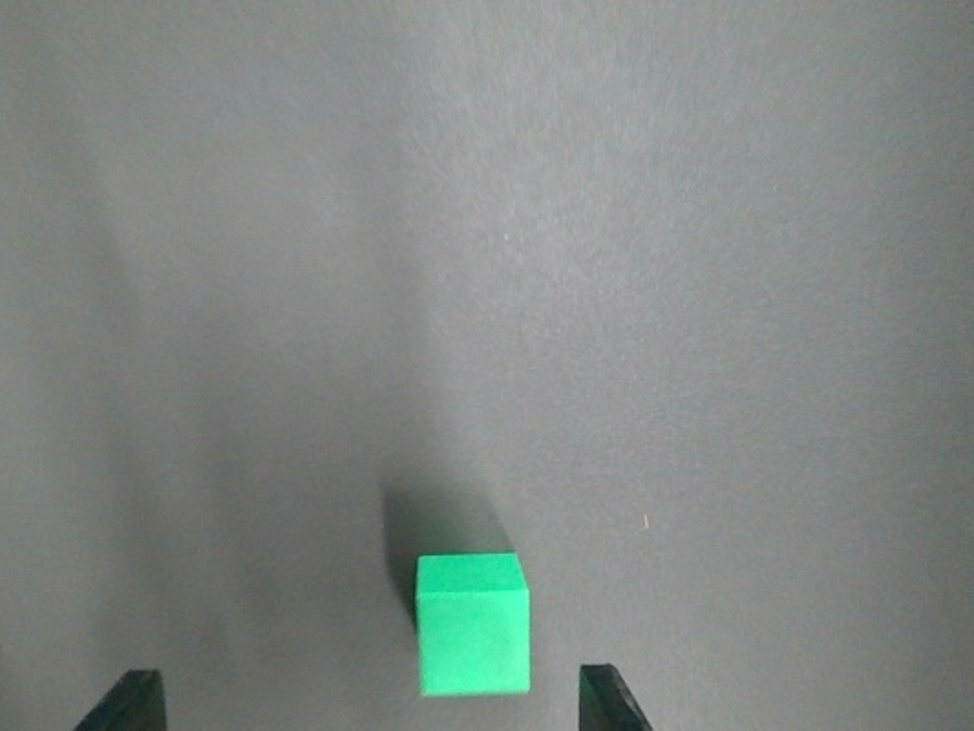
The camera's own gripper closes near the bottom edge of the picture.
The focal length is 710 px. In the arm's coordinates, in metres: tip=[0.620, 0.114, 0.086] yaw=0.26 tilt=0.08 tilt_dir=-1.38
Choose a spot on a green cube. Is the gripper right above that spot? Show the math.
Green cube: pixel (472, 594)
Going straight down, the gripper lands at: (391, 576)
Gap right in the picture ~ 0.027 m
Gap up in the picture ~ 0.006 m, after correcting for the viewing angle (in raw pixels, the point is below the landing spot)
Picture right, in the arm's axes = (cos(yaw), sin(yaw)) = (cos(0.26), sin(0.26)) = (0.966, 0.257)
Picture up, in the arm's axes = (-sin(yaw), cos(yaw)) = (-0.257, 0.966)
Move = gap right * picture right + gap up * picture up = 0.027 * (0.966, 0.257) + 0.006 * (-0.257, 0.966) = (0.025, 0.013) m
New position = tip + move = (0.620, 0.114) + (0.025, 0.013) = (0.645, 0.127) m
Length of the move = sqrt(0.025**2 + 0.013**2) = 0.028 m
Lined up (within 0.02 m)? 0.028 >= 0.02, so no
